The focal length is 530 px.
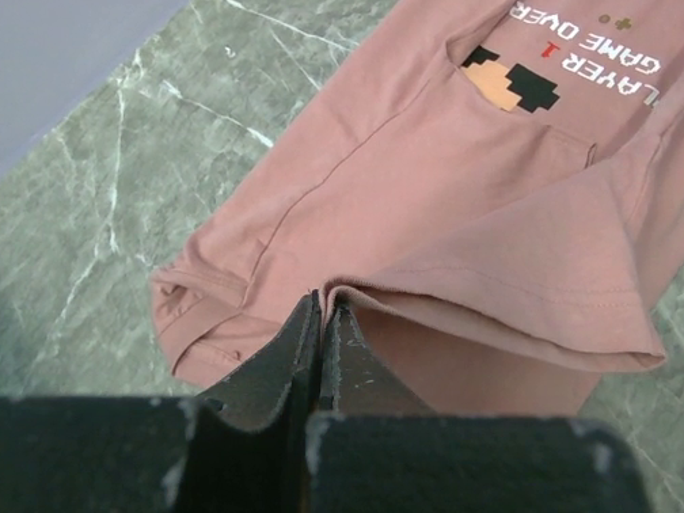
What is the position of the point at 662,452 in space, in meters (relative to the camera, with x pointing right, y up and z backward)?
(0.166, -0.101, -0.271)

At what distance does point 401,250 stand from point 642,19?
0.232m

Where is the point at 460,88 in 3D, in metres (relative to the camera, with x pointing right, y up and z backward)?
(0.083, 0.118, -0.369)

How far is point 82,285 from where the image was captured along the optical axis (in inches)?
16.36

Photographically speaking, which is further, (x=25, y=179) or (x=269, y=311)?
(x=25, y=179)

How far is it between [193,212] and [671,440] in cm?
34.2

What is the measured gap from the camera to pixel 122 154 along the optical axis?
45.3 cm

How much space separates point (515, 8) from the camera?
389mm

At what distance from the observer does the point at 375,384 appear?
0.286ft

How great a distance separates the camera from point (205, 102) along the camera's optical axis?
1.466 ft

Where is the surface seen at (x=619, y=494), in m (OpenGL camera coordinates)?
(0.016, -0.014, -0.031)

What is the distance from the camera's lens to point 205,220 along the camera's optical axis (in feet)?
1.326

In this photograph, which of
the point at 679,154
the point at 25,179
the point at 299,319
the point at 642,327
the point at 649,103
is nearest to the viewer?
the point at 299,319

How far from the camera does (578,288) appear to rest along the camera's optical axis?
0.212 meters

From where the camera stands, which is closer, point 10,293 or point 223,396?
point 223,396

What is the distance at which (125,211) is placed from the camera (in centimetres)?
43.0

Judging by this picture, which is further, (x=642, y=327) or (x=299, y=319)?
(x=642, y=327)

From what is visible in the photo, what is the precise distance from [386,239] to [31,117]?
35.6cm

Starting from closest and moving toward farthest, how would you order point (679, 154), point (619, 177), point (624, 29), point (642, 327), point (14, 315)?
point (642, 327) → point (619, 177) → point (679, 154) → point (624, 29) → point (14, 315)

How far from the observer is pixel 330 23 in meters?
0.439

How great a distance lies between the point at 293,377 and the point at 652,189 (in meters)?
0.251

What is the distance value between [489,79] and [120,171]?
306 mm

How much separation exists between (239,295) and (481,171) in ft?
0.586
